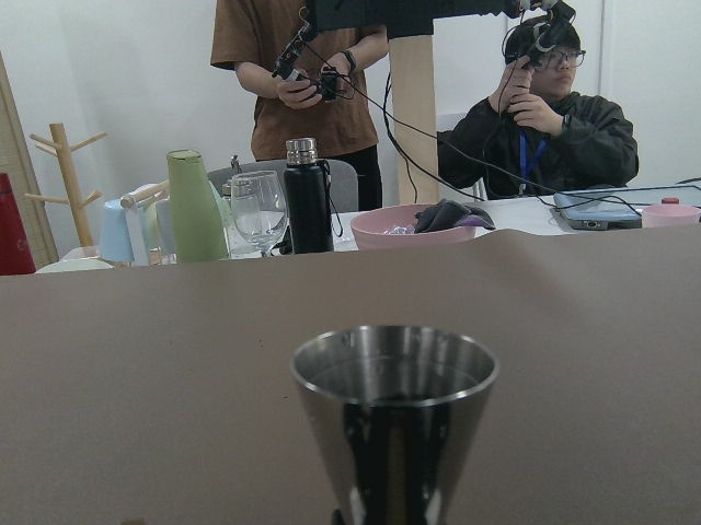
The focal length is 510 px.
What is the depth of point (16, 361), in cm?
42.1
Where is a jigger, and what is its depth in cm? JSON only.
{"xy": [392, 394], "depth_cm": 13.2}
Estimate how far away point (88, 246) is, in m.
1.000
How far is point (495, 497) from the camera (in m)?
0.236
